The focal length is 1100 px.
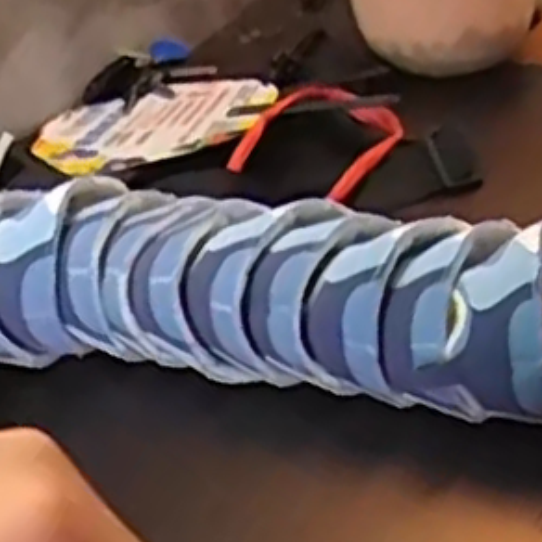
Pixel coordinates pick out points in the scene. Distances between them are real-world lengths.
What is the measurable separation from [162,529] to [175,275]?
0.514ft

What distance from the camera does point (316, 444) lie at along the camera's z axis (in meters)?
0.603

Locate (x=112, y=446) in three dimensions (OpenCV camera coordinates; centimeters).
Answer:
(-9.2, 10.2, 64.5)

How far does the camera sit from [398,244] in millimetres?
550

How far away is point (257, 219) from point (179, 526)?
183 millimetres

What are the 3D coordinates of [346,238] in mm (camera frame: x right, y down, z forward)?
(39, -17, 576)

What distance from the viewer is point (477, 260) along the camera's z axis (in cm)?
55.4

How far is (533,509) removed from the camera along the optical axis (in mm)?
541

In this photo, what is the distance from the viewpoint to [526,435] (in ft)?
1.824

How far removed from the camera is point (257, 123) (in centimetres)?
79.0

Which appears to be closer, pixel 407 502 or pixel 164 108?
pixel 407 502

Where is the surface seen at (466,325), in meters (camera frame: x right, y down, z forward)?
(0.094, 0.026, 0.523)

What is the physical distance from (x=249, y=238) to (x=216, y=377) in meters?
0.080

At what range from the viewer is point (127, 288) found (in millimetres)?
603

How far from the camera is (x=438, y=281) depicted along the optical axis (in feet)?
1.770

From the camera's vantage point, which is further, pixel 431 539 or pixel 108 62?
pixel 108 62

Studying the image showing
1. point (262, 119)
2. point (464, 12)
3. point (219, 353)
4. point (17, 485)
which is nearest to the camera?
point (17, 485)

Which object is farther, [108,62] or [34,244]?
[108,62]

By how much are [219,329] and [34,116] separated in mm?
354

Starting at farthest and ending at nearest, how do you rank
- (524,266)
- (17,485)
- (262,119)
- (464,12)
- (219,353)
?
(464,12) > (262,119) > (219,353) > (524,266) > (17,485)

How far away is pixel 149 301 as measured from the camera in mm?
594

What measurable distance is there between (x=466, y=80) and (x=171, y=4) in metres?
0.271

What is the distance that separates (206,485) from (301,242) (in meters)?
0.154
